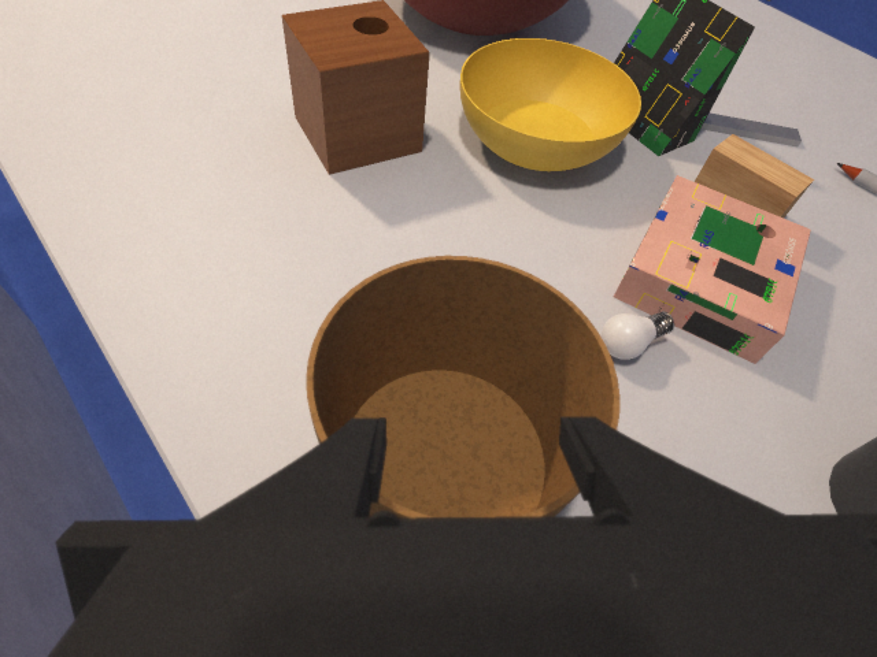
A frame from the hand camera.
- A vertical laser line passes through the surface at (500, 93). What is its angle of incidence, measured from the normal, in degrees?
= 46
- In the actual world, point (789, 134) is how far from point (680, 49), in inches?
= 4
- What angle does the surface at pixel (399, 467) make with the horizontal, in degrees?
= 0
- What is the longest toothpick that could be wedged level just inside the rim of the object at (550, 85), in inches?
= 4
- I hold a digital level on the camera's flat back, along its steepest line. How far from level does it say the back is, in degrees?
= 36
